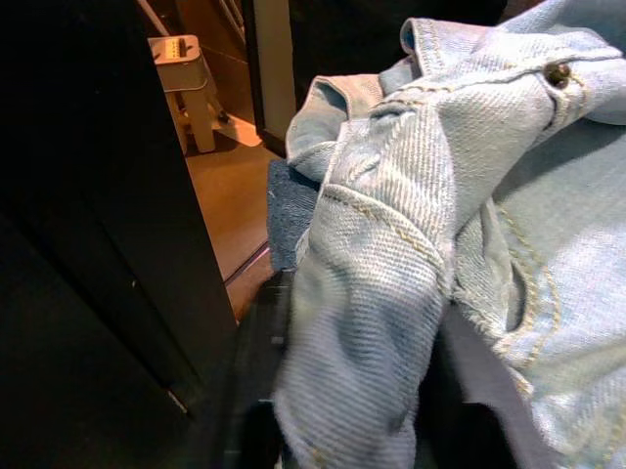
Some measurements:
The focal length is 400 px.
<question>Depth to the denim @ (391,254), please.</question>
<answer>Roughly 68 mm.</answer>
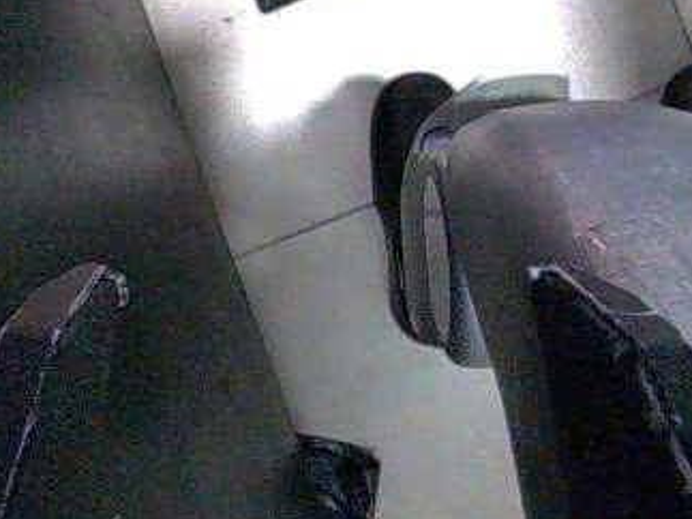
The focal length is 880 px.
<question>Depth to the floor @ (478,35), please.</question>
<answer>Roughly 645 mm.</answer>
